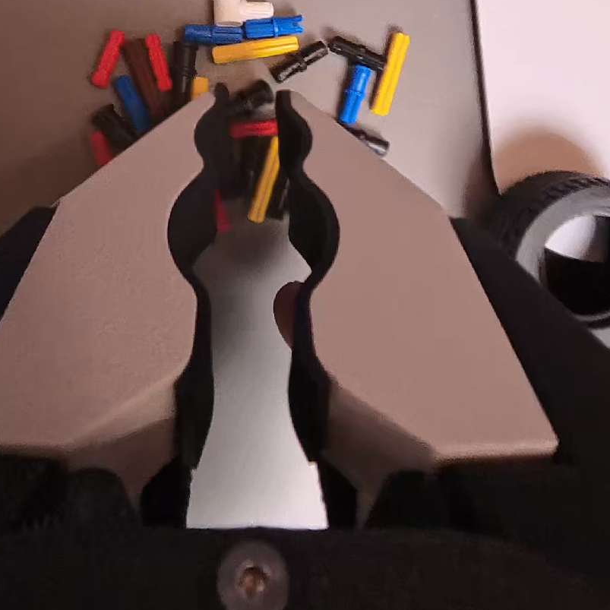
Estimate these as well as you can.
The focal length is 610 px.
How far away from the viewer does the spot at <56, 276> sit? No need to be exact. Write numbers in words.
Eight centimetres.
Let me check the distance from the spot at <229, 475> to the spot at <56, 276>. No need to be exact. Write numbers in words.
Eleven centimetres.
Work out how far the spot at <515, 516> is from the camera's viewpoint. No need to be exact. Write numbers in words.
Seven centimetres.
What's the z-distance of the spot at <150, 308> from the camera? No need to be exact. Write numbers in words.
Eight centimetres.
Estimate the true distance between the spot at <150, 308> and the spot at <515, 516>. No need to be exact. Write numbers in words.
Five centimetres.
What's the depth of the spot at <229, 475> in this frame? No need to be exact. Write numbers in words.
Eighteen centimetres.
